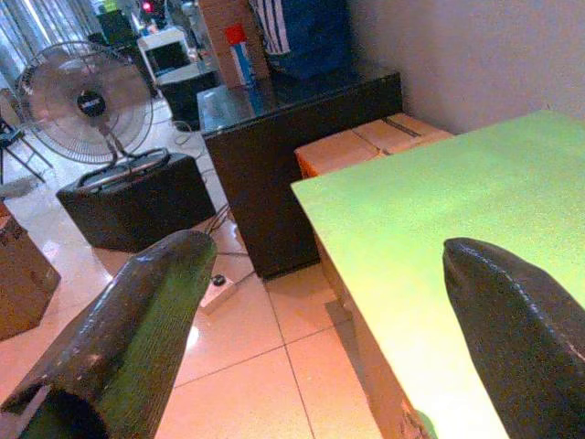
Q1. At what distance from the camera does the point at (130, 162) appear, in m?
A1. 1.42

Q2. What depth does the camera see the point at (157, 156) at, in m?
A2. 1.40

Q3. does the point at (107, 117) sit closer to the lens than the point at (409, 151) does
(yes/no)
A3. no

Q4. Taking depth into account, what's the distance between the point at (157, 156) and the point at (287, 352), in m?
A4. 0.89

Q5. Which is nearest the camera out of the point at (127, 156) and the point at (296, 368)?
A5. point at (296, 368)

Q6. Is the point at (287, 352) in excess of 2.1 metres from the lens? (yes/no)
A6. no

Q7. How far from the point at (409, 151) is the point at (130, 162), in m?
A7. 1.17

